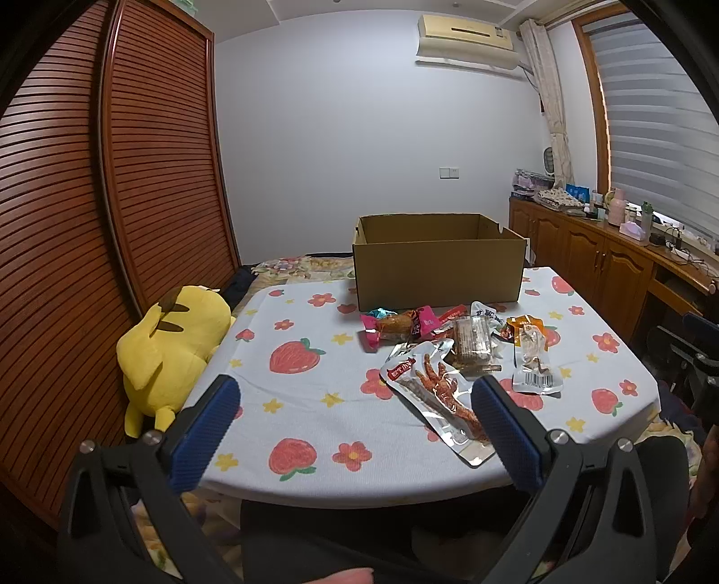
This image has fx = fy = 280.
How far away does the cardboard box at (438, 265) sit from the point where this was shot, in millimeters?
439
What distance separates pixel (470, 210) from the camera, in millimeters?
2180
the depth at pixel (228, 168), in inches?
78.0
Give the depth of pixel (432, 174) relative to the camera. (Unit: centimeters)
204.7
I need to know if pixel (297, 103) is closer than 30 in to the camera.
no
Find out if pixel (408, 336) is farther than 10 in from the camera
yes
